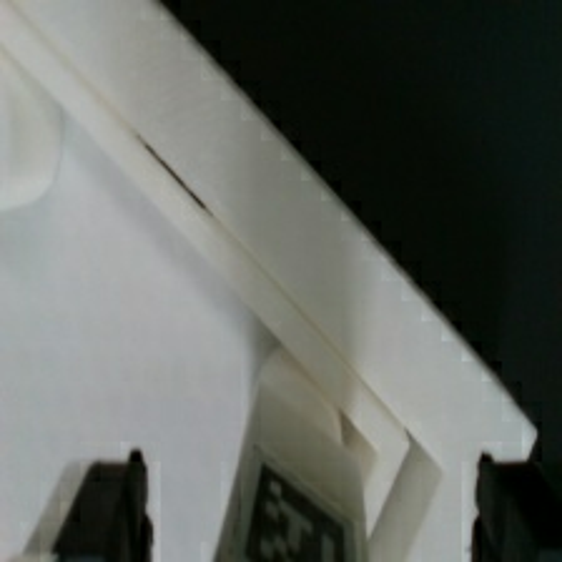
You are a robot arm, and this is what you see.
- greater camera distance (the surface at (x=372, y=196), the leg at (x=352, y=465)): surface at (x=372, y=196)
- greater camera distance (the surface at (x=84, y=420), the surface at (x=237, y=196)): surface at (x=84, y=420)
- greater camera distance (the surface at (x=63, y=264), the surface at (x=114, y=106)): surface at (x=63, y=264)
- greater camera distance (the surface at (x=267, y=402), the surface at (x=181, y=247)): surface at (x=181, y=247)
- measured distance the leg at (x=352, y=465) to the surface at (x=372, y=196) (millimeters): 53
